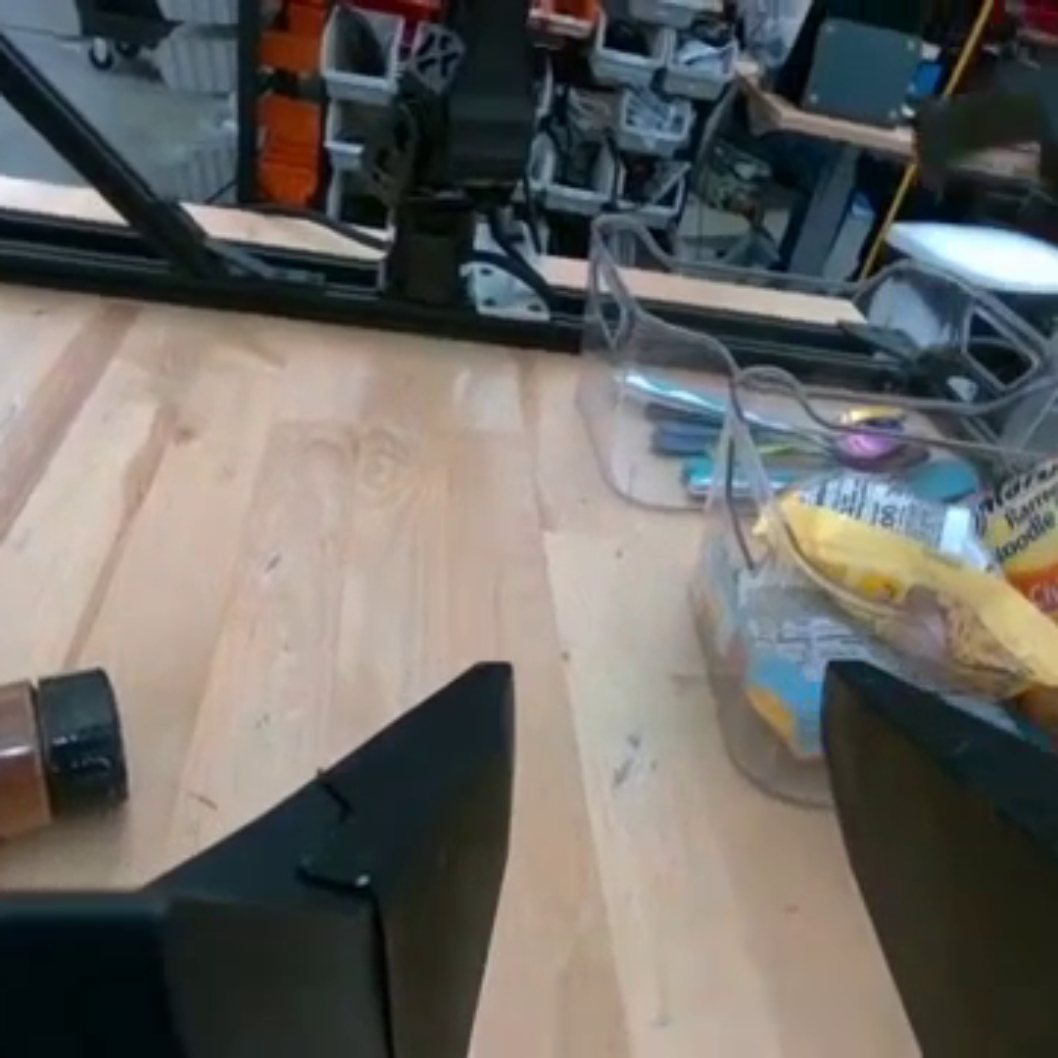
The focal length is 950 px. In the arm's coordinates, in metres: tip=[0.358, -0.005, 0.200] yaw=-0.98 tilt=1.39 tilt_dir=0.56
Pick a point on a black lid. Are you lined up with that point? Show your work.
Black lid: pixel (77, 709)
Where the gripper would land if lowered straight down: below the image
Offset right in the image ≈ -0.139 m
Offset up in the image ≈ 0.133 m
Image right, in the arm's axes = (cos(yaw), sin(yaw)) = (cos(-0.98), sin(-0.98)) = (0.557, -0.830)
Image up, in the arm's axes = (-sin(yaw), cos(yaw)) = (0.830, 0.557)
Move = offset right × image right + offset up × image up = -0.139 × (0.557, -0.830) + 0.133 × (0.830, 0.557) = (0.033, 0.189) m
Target = tip + move = (0.358, -0.005) + (0.033, 0.189) = (0.391, 0.184) m
Length of the move = √(0.033² + 0.189²) = 0.192 m
Lined up (within 0.02 m)? 0.192 ≥ 0.02, so no
